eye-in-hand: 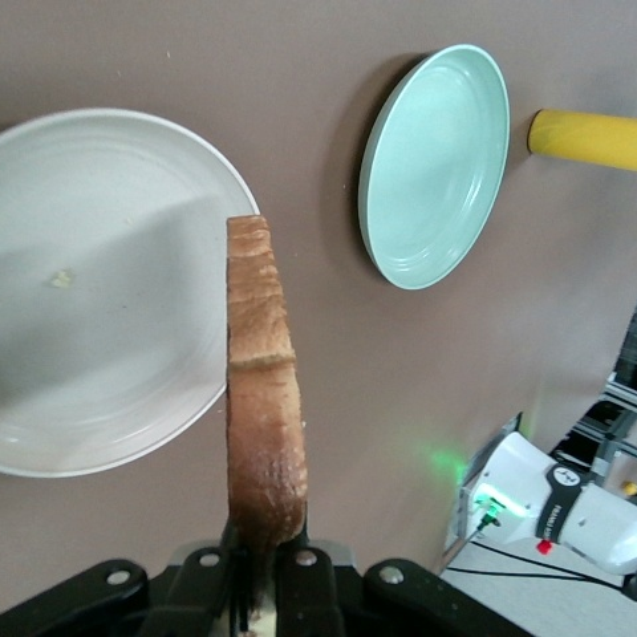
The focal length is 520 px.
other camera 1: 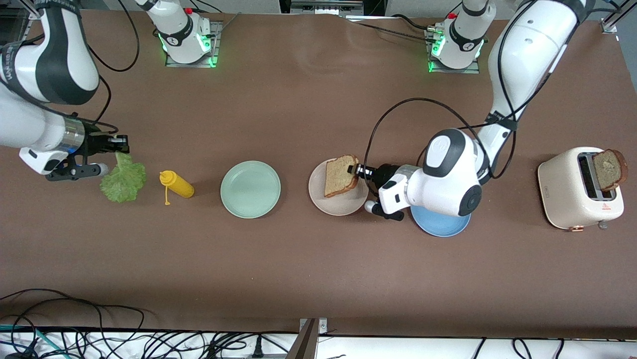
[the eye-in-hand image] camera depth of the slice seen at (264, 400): 121 mm.
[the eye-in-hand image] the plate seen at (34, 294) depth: 253 mm.
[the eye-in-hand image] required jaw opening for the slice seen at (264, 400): 16 mm.
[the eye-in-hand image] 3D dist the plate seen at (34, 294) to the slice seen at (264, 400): 184 mm.
